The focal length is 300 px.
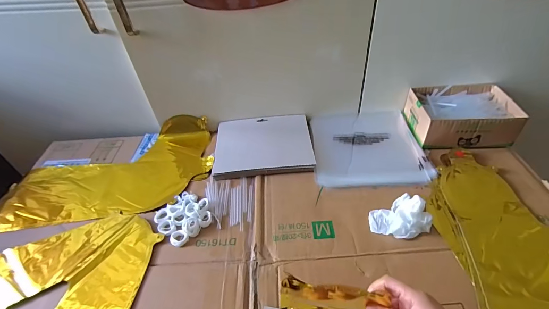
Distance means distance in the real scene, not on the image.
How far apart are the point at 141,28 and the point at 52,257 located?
41.0 centimetres

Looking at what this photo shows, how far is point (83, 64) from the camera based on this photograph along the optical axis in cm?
111.4

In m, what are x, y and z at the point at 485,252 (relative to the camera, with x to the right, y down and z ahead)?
(0.308, 0.143, 0.419)

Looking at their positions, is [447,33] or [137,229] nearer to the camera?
[137,229]

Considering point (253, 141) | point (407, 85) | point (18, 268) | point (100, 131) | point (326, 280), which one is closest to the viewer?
point (326, 280)

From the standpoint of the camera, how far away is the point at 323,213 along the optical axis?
0.498m

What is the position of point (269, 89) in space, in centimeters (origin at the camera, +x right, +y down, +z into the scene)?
(-1.0, -15.9, 73.1)

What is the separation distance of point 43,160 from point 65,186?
128 mm

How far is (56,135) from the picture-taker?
1.013m

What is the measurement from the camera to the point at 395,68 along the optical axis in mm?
706

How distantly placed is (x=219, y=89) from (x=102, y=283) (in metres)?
0.448

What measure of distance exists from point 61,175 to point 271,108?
0.460 metres

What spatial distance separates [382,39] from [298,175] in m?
0.390

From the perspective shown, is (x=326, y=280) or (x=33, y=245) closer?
(x=326, y=280)

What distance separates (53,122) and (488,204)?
121.3 centimetres

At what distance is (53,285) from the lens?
0.435 m

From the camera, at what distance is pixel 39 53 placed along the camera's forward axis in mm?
994

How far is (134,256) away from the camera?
1.504 ft

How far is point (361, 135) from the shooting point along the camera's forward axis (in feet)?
2.087

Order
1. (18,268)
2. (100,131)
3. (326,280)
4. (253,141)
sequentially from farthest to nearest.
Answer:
(100,131)
(253,141)
(18,268)
(326,280)

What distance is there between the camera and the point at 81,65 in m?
1.104

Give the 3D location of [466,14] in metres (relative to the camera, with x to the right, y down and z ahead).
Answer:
(0.407, -0.295, 0.622)
